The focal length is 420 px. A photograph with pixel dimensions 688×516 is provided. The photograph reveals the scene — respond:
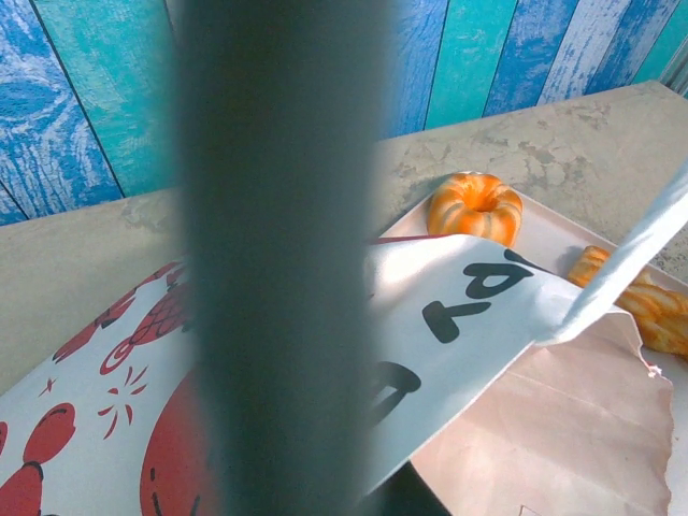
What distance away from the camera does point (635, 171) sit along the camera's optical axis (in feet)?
1.678

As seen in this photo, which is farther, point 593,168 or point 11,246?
point 593,168

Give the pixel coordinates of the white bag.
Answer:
(474, 311)

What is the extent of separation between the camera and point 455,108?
55.8 cm

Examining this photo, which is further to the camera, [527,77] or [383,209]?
[527,77]

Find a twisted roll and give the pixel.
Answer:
(644, 306)

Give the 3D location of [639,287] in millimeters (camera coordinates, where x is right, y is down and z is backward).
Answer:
(259, 26, -367)

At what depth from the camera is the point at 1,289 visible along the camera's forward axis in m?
0.366

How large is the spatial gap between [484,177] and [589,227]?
0.452ft

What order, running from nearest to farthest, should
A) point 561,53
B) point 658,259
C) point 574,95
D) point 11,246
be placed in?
point 11,246, point 658,259, point 561,53, point 574,95

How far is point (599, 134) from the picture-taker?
21.85 inches

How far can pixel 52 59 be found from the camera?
1.135 ft

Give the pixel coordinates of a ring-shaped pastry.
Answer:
(474, 208)

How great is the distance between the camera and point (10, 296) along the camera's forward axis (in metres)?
0.362

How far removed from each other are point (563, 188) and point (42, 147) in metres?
0.549

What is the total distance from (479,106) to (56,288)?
54.0 cm

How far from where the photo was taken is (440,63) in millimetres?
499

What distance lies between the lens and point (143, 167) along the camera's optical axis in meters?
0.445

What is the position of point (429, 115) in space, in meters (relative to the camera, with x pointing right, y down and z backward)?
(0.110, -0.188, -0.550)

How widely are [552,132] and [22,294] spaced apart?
62.2cm
